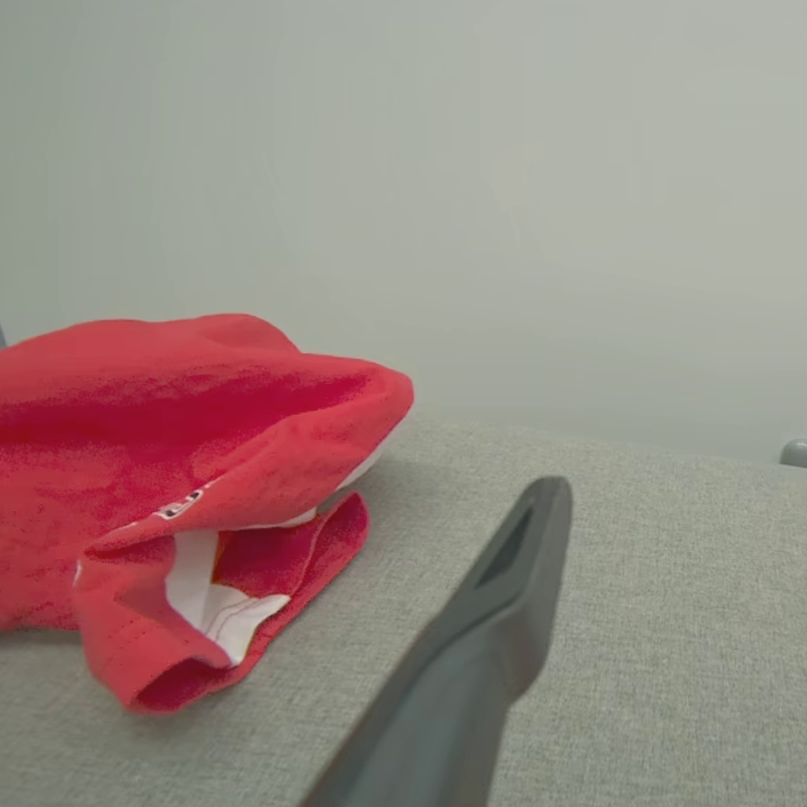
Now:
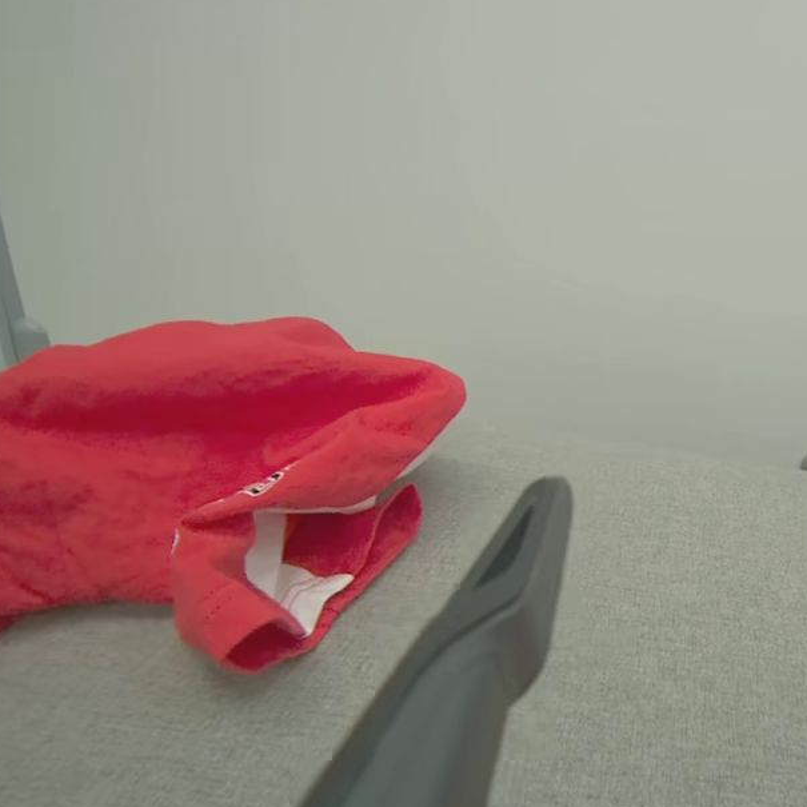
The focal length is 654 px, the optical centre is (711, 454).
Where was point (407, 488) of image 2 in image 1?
[351, 498]
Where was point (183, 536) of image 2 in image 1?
[86, 568]
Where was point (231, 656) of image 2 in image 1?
[141, 699]
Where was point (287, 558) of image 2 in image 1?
[218, 578]
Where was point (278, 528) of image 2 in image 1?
[207, 546]
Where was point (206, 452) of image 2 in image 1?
[128, 466]
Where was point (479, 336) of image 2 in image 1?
[447, 323]
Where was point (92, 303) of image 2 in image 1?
[43, 290]
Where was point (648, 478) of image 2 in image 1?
[616, 478]
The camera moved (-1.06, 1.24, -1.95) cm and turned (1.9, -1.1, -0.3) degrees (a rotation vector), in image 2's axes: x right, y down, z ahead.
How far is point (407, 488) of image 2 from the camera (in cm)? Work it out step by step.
Match in image 1: (351, 498)
Lens distortion: small
Without the rotation = (351, 498) rotated by (-1.9, 1.1, 0.3) degrees = (366, 517)
Parallax in x = 366 − 407 = -41 px
Pixels from centre = 366 − 711 = -345 px
Depth = (focal length × move right − pixels from centre × move ahead) ÷ parallax = (654 × (-1.06) − (-345) × (-1.95)) ÷ (-41) = (-693.24 − 672.75) ÷ (-41) = -1365.99 ÷ (-41) = 33.3 cm
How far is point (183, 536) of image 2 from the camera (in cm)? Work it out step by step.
Match in image 1: (86, 568)
Lens distortion: too large to triangulate
Depth ≈ 21.0 cm
